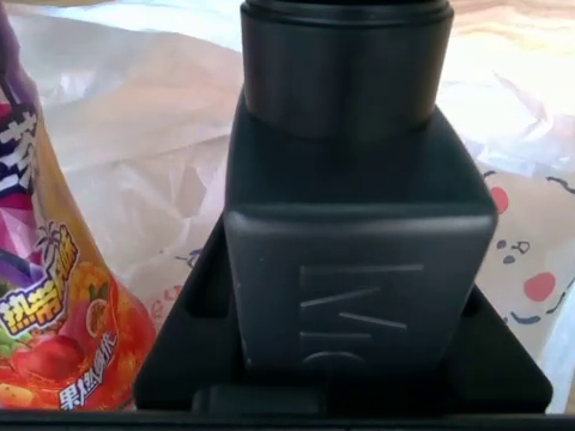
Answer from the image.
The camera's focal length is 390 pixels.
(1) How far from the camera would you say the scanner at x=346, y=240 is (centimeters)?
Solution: 5.1 centimeters
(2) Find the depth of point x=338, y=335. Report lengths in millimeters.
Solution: 64 millimeters
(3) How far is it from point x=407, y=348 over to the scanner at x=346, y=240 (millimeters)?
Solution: 28 millimeters
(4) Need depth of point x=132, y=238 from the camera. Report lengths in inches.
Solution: 10.0 inches
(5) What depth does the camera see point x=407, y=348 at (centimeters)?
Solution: 6.6 centimeters
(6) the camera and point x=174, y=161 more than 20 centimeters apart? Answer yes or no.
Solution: yes
